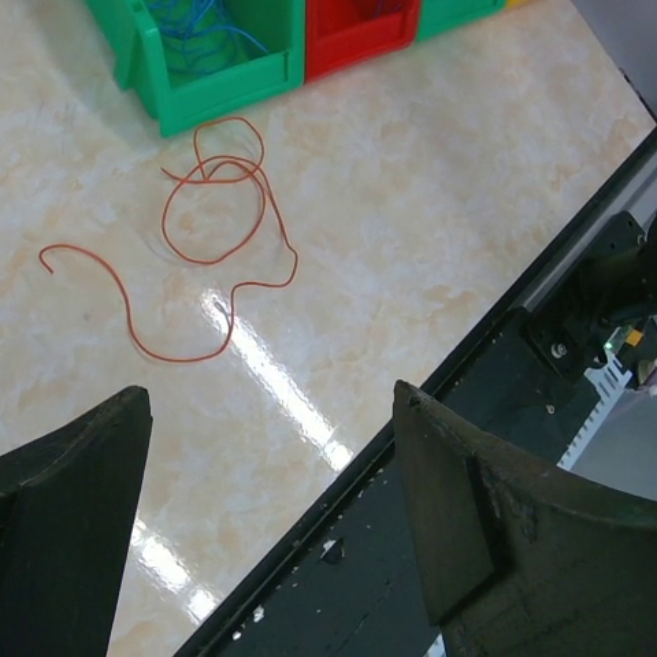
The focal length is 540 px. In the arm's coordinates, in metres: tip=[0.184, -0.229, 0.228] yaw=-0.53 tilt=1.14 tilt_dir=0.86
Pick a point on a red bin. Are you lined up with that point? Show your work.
Red bin: pixel (348, 30)
Spot straight below the gripper: (158, 431)
Offset right in the picture ≈ 0.120 m
Offset up in the picture ≈ 0.294 m
Picture right, in the arm's axes = (cos(yaw), sin(yaw)) = (cos(-0.53), sin(-0.53)) = (0.863, -0.506)
Picture up, in the arm's axes = (-sin(yaw), cos(yaw)) = (0.506, 0.863)
Move = offset right × picture right + offset up × picture up = 0.120 × (0.863, -0.506) + 0.294 × (0.506, 0.863) = (0.252, 0.193) m
Goal = tip + move = (0.184, -0.229) + (0.252, 0.193) = (0.436, -0.036) m
Distance to move = √(0.252² + 0.193²) = 0.317 m
Lined up (within 0.02 m)? 0.317 ≥ 0.02, so no
